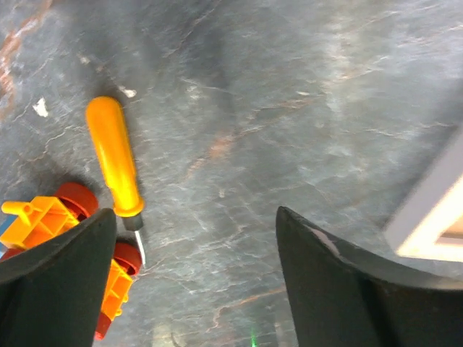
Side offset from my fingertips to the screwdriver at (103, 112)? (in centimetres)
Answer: left 4.4
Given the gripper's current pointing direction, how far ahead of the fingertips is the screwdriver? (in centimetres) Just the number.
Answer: 4.0
